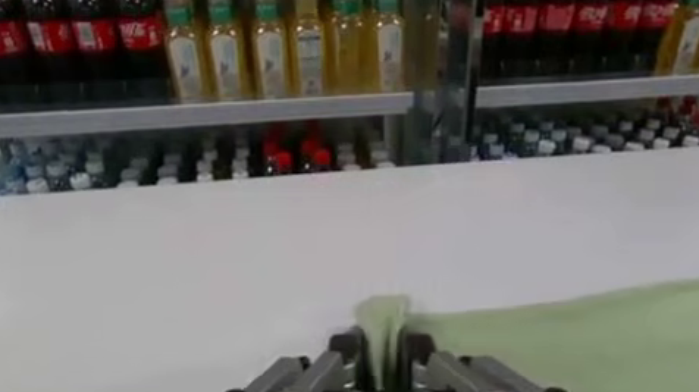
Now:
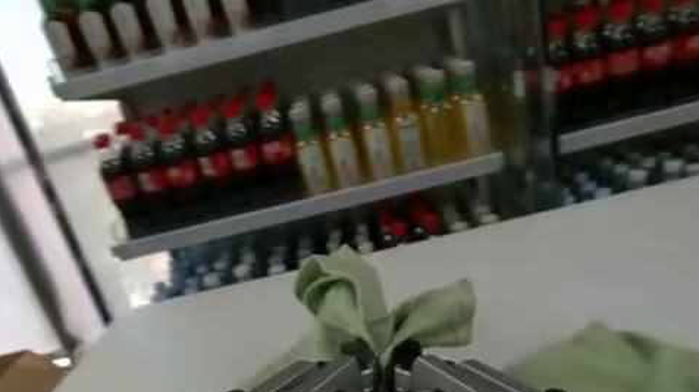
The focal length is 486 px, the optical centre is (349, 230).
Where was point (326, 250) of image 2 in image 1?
[194, 170]
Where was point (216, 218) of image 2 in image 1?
[49, 108]
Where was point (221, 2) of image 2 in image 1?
out of view
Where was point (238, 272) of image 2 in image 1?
[77, 182]
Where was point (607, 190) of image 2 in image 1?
[514, 156]
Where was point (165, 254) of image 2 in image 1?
out of view
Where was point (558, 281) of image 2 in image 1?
[448, 271]
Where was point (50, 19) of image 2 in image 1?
out of view
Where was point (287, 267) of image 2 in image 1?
[140, 183]
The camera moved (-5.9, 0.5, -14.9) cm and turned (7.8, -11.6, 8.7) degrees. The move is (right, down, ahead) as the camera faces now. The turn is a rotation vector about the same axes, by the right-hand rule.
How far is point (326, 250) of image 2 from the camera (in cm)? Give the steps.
Same point in image 1: (194, 170)
Lens distortion: small
Without the rotation = (194, 170) rotated by (-7.8, 11.6, -8.7) degrees = (295, 253)
Disparity in x = 295 - 326 = -31 px
Pixels from centre = 295 - 349 = -54 px
Depth = (focal length × move right - pixels from centre × move ahead) / disparity = (486 × (-5.9) - (-54) × (-14.9)) / (-31) = (-2867.4 - 804.6) / (-31) = -3672 / (-31) = 118.5 cm
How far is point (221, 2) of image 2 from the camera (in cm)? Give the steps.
Same point in image 1: out of view, so can't triangulate
Depth ≈ 98.6 cm
